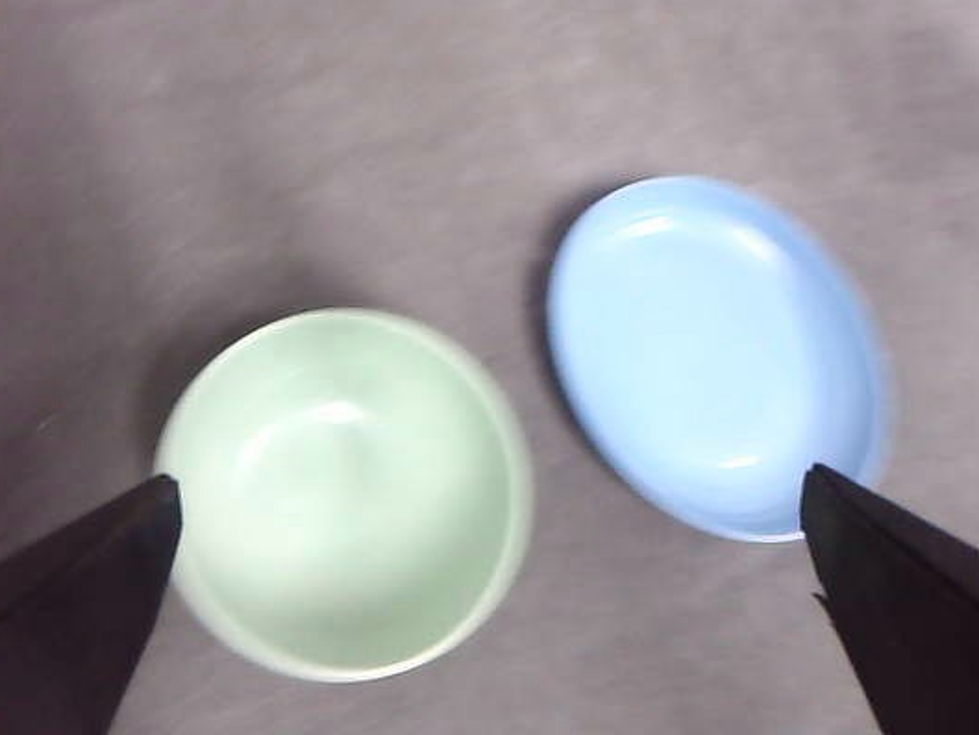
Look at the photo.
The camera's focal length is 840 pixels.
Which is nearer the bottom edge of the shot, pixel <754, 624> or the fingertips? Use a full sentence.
Pixel <754, 624> is nearer the bottom of the shot than the fingertips.
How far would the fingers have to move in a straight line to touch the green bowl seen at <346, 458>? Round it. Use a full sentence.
The separation between the fingertips and the green bowl seen at <346, 458> measures 10 inches.
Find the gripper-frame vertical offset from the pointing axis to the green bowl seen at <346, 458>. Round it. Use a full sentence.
In the end effector's frame, the vertical correction needed to align with the green bowl seen at <346, 458> is 5 inches down.
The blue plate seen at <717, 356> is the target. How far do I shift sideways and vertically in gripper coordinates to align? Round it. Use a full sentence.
The in-plane displacement from the gripper axis to the blue plate seen at <717, 356> amounts to 5 inches right and 5 inches down.
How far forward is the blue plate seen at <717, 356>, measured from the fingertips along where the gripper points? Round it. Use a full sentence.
Counting only the direction the gripper points, the blue plate seen at <717, 356> is ahead of the jaw tips by 12 inches.
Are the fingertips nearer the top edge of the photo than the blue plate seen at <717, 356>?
No.
